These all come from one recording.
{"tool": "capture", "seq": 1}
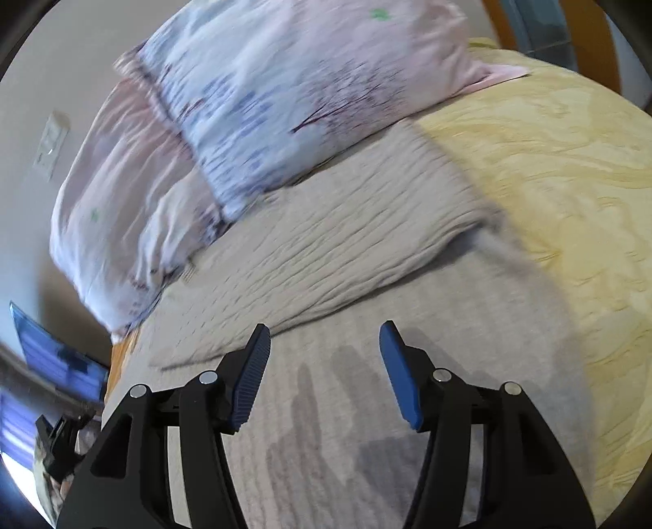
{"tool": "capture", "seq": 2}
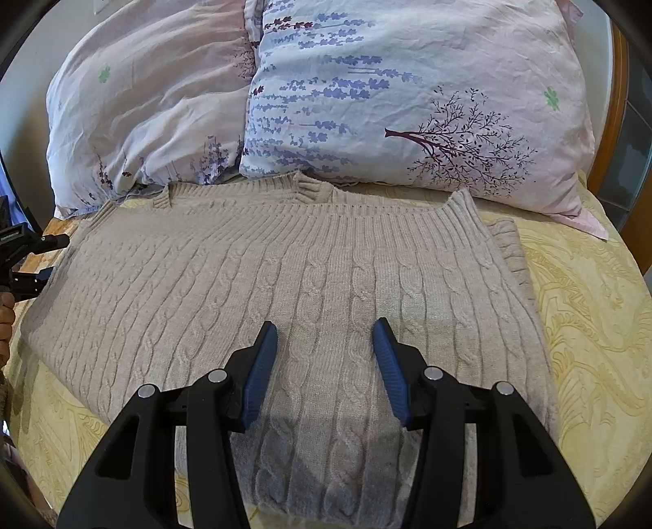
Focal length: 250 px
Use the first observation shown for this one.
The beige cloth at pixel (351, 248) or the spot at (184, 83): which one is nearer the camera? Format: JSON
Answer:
{"value": "beige cloth at pixel (351, 248)"}
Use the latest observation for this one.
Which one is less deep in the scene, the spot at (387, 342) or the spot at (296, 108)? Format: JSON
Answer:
{"value": "spot at (387, 342)"}
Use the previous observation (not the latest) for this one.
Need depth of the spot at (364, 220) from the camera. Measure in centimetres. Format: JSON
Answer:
{"value_cm": 19.0}
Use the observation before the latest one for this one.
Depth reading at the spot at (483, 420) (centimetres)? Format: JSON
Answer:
{"value_cm": 5.9}
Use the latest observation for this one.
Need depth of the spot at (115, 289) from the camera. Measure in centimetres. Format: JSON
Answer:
{"value_cm": 13.5}
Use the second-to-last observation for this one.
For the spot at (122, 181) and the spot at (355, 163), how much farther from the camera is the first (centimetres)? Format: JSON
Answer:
{"value_cm": 4.4}
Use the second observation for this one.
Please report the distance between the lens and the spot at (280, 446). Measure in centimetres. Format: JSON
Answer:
{"value_cm": 7.9}
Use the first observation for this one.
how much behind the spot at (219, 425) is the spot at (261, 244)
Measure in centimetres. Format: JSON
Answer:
{"value_cm": 20.5}
